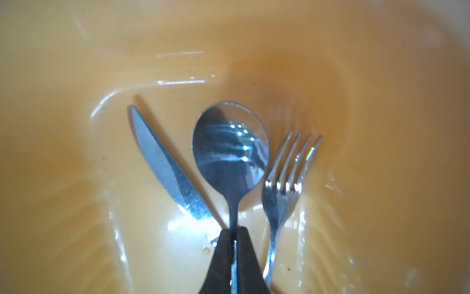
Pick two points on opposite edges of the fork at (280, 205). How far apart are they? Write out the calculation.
Actual span ≈ 2.2 cm
Endpoints: (261, 199), (293, 210)
Apparent span = √((293 − 261)² + (210 − 199)²) = 34 px
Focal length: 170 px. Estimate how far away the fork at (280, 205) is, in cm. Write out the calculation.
Distance from the camera = focal length × actual span / apparent span = 170 × 2.2 / 34 = 11.0 cm
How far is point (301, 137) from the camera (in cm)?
9.5
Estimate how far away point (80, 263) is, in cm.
10.2
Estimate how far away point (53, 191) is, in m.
0.088
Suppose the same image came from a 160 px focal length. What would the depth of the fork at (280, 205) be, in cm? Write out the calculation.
Distance from the camera = focal length × actual span / apparent span = 160 × 2.2 / 34 = 10.4 cm
